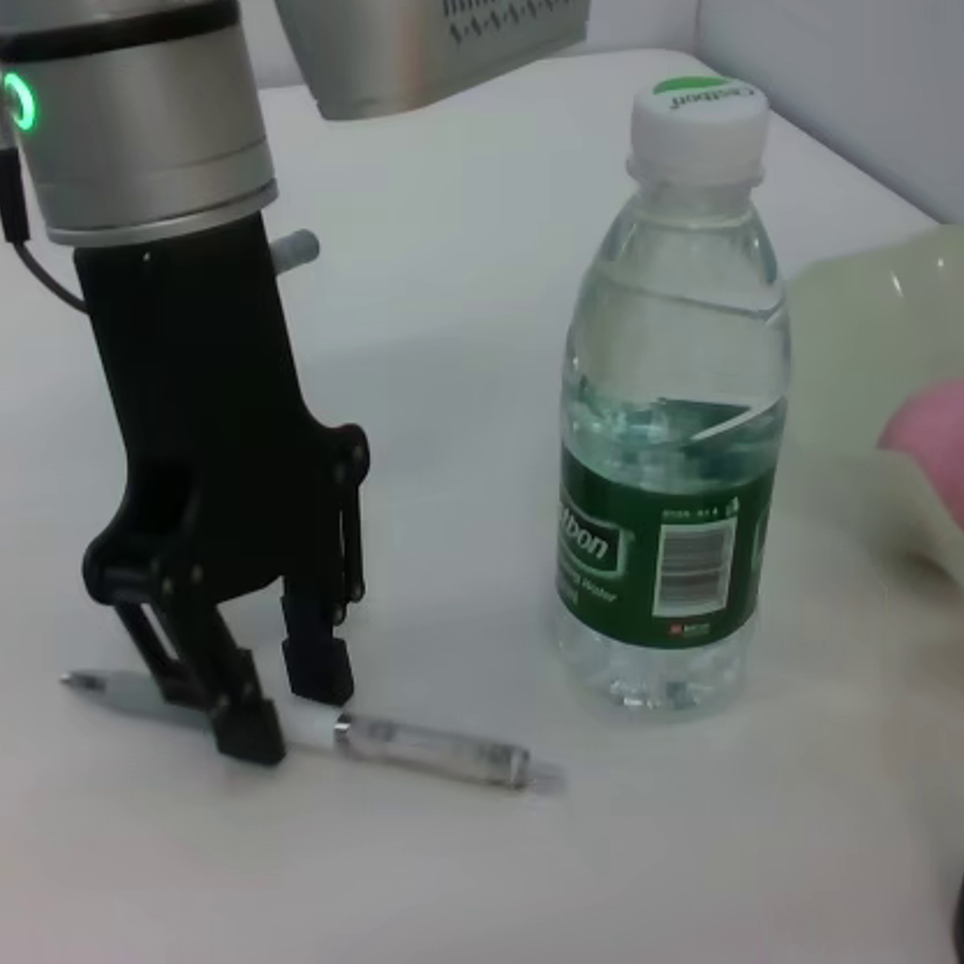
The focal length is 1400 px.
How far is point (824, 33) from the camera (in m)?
0.77
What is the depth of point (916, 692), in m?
0.42
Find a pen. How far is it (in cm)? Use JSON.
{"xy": [465, 757], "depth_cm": 38.4}
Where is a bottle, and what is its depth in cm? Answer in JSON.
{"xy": [680, 338], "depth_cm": 34.7}
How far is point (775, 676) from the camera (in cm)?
42.4
